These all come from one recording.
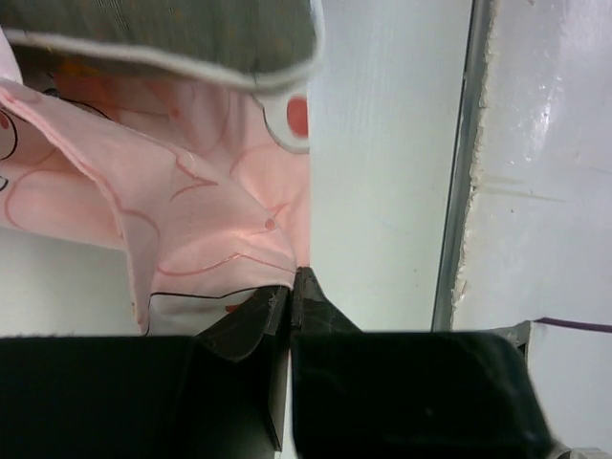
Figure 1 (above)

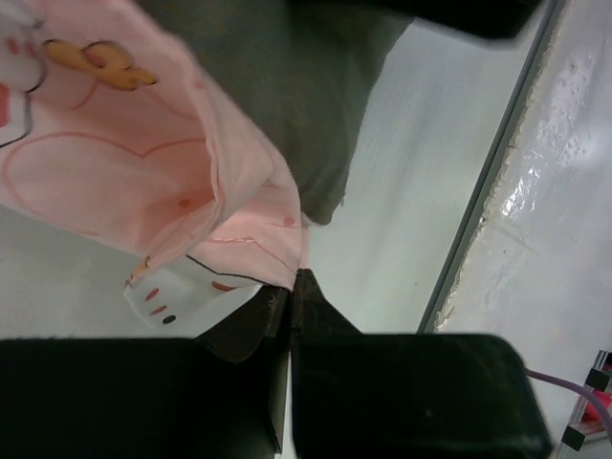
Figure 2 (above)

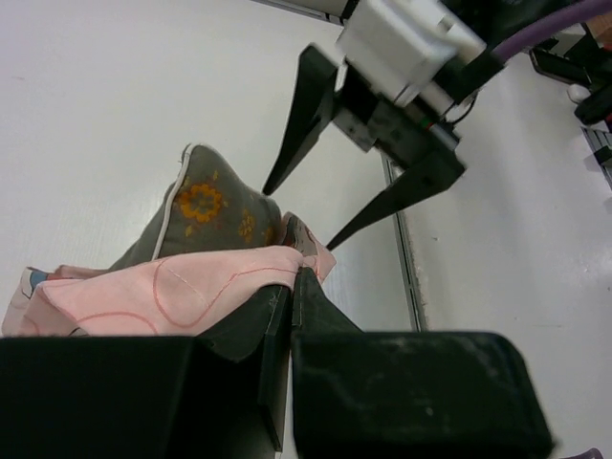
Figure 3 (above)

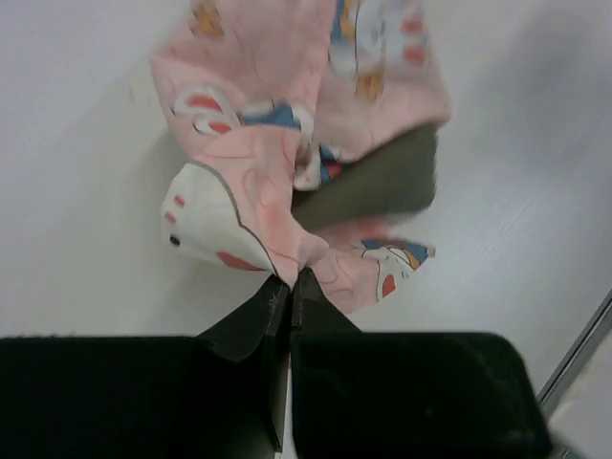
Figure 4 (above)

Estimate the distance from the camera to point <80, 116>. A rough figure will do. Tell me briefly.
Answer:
Measured from the camera, point <80, 116> is 34cm away.
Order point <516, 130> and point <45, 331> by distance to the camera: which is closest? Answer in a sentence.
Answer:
In the comparison between point <516, 130> and point <45, 331>, the closer to the camera is point <45, 331>.
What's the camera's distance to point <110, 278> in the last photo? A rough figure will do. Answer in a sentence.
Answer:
The range from the camera to point <110, 278> in the last photo is 33cm.
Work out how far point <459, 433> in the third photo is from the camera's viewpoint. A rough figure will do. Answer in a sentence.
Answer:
In camera coordinates, point <459, 433> in the third photo has a depth of 3cm.
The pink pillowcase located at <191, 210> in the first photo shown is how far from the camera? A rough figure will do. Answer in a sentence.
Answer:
The estimated depth of the pink pillowcase located at <191, 210> in the first photo shown from the camera is 15cm.
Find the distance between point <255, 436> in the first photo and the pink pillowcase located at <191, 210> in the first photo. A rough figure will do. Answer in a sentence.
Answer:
The pink pillowcase located at <191, 210> in the first photo lies at a distance from point <255, 436> in the first photo of about 10cm.
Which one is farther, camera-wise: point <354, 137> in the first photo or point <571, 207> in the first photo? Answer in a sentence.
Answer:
When point <354, 137> in the first photo and point <571, 207> in the first photo are compared by camera distance, the farther is point <571, 207> in the first photo.
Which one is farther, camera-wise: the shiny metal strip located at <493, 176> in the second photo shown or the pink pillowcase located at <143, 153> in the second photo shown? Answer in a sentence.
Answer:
Of the shiny metal strip located at <493, 176> in the second photo shown and the pink pillowcase located at <143, 153> in the second photo shown, the one with the larger depth is the shiny metal strip.
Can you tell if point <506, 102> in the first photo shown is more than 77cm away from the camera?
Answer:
No.
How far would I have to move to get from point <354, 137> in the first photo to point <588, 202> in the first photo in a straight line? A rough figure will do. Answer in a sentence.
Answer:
The straight-line distance between point <354, 137> in the first photo and point <588, 202> in the first photo is 31cm.
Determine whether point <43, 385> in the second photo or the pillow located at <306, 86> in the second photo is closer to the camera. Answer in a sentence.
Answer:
Depth-wise, of point <43, 385> in the second photo and the pillow located at <306, 86> in the second photo, the nearer is point <43, 385> in the second photo.
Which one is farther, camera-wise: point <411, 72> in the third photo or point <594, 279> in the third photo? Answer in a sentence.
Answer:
Measured from the camera, the farther of point <411, 72> in the third photo and point <594, 279> in the third photo is point <594, 279> in the third photo.
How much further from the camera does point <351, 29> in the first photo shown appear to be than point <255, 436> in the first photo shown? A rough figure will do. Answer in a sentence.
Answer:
The front-to-back separation from point <255, 436> in the first photo shown back to point <351, 29> in the first photo shown is 18cm.
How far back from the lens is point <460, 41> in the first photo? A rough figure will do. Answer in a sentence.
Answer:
Seen from the camera, point <460, 41> in the first photo lies at a depth of 29cm.
